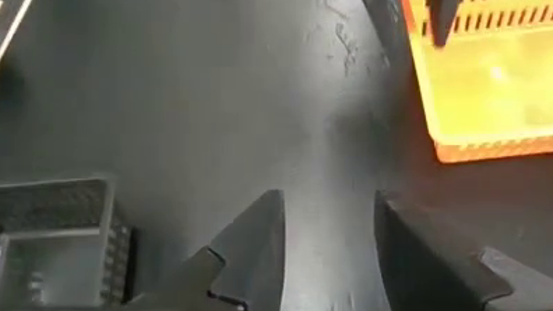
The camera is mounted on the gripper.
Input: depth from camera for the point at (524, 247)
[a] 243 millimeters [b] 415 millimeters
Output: a
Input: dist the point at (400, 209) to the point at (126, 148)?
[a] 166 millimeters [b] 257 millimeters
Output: b
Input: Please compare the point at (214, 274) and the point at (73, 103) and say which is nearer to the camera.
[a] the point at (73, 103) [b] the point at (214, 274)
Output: b
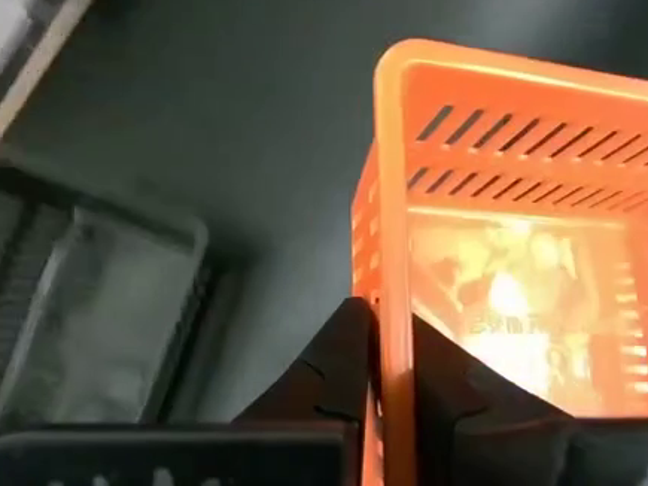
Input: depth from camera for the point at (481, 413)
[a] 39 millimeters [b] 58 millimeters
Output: b
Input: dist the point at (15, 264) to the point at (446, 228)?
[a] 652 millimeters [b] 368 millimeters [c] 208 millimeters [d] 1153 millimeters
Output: c
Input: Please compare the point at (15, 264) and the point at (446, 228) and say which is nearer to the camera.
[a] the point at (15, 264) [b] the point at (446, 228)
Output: b
